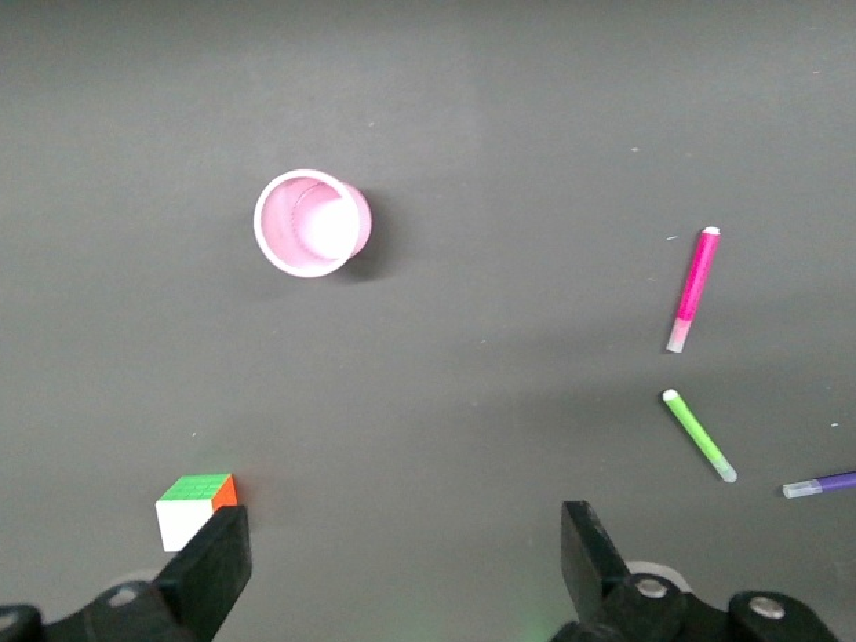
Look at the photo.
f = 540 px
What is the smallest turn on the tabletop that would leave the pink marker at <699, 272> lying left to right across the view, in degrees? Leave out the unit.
78
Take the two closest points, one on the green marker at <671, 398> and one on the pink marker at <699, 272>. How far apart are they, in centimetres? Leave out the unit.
4
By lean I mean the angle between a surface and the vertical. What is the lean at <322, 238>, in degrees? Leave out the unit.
86
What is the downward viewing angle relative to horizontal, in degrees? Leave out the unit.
78
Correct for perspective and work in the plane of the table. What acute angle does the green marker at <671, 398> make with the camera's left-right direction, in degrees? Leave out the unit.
51
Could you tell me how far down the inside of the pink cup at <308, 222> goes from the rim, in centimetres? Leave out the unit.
10
